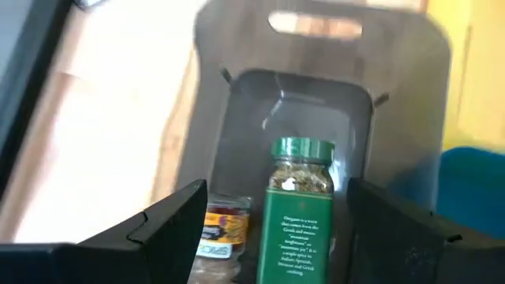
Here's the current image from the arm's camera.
| the dark grey plastic bin located at (x=316, y=87) along-axis offset from fingertips | 12.2 centimetres |
| wrist image vertical delta from the tool axis to the dark grey plastic bin located at (x=316, y=87) | up by 2.7 centimetres |
